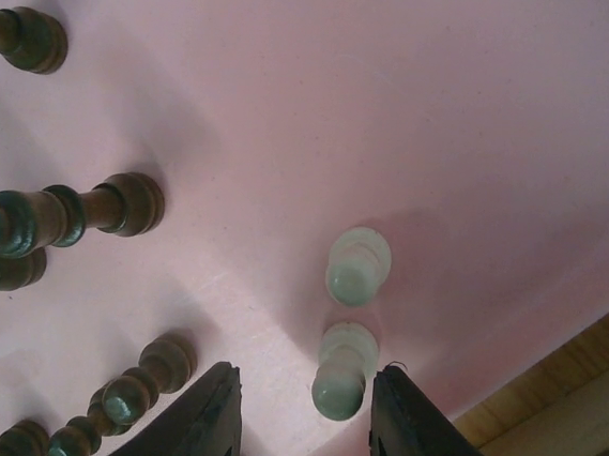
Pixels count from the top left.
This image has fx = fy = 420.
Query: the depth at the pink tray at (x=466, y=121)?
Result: About 9.8 cm
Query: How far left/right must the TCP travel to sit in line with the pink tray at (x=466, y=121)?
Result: 3.6 cm right
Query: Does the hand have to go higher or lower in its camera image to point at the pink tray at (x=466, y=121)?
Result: Up
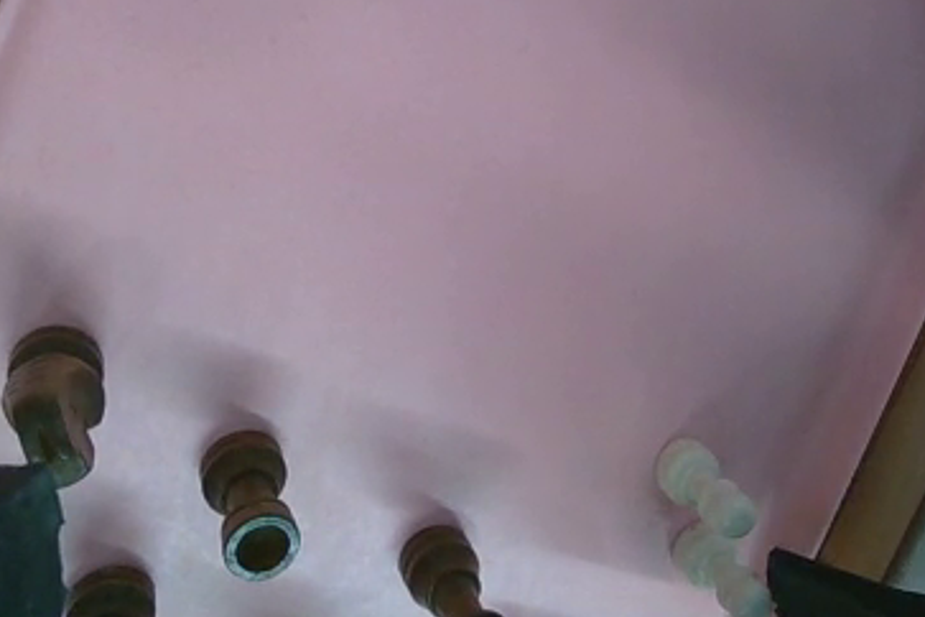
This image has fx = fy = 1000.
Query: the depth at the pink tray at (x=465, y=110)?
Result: About 20.9 cm
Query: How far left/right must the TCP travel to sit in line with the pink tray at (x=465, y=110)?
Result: 1.2 cm left
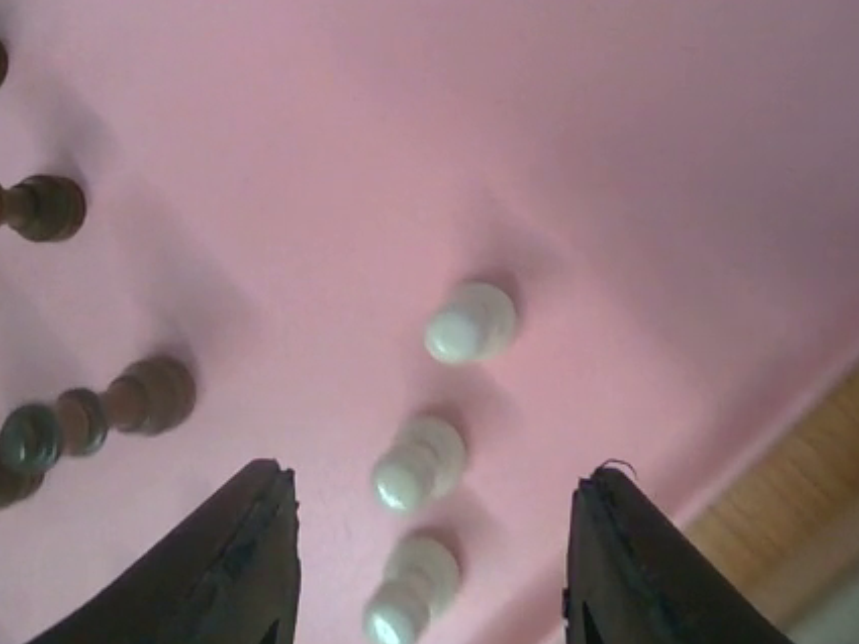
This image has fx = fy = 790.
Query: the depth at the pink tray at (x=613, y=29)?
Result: About 16.0 cm
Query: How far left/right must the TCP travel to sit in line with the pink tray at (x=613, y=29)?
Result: 3.4 cm right
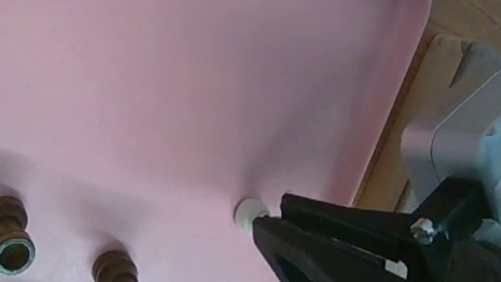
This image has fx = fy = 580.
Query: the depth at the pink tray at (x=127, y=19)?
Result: About 21.9 cm
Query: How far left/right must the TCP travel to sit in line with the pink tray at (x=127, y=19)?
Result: 2.0 cm left
